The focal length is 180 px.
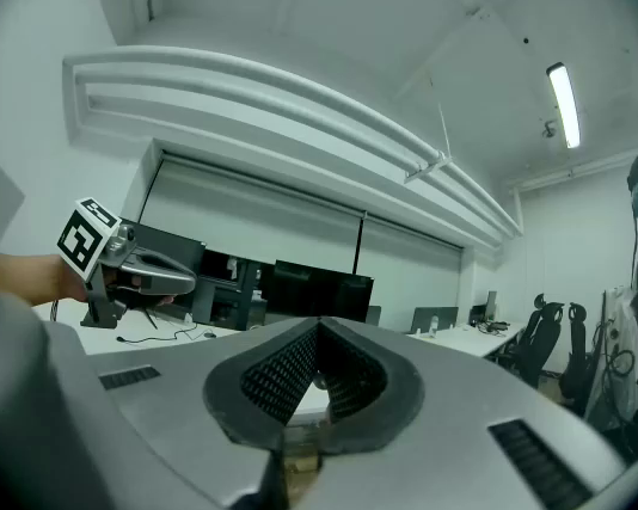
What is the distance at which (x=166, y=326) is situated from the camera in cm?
76.3

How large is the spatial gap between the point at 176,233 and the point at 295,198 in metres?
0.97

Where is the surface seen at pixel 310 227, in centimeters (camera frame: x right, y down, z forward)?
(-7.5, -22.8, 149.0)

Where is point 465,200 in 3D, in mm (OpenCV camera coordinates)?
(1414, -492, 1413)

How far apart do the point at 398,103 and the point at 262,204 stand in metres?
2.00

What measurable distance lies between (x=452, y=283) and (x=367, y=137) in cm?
222.7

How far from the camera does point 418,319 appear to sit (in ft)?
4.99

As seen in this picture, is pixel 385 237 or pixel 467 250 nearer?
pixel 385 237

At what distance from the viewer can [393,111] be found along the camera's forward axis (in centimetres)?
173.0

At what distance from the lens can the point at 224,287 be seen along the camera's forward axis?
1.25 meters

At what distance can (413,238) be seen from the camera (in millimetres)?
1907

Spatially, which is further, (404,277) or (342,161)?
(404,277)

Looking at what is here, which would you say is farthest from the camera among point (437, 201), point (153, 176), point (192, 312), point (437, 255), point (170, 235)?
point (437, 255)

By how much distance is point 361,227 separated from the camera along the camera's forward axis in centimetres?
166.6

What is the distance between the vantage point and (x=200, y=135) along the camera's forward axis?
983mm

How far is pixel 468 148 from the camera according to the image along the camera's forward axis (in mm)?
2030

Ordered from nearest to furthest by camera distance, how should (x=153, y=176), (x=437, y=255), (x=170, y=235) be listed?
(x=170, y=235) → (x=153, y=176) → (x=437, y=255)

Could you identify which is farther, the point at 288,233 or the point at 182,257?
the point at 288,233

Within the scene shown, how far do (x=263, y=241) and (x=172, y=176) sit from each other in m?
0.91

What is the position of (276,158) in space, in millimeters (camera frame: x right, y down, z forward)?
(-311, -698, 1180)

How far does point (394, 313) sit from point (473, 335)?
0.92 meters

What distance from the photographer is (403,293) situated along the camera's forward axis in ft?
5.97

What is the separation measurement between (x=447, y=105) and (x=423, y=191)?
1357 mm
